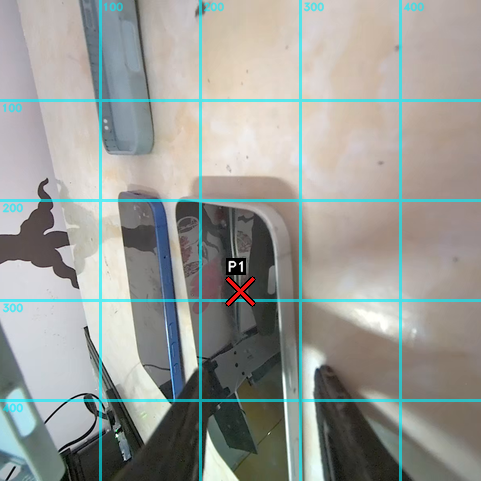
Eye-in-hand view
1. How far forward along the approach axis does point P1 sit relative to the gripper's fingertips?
~3 cm
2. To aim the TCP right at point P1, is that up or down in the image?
up
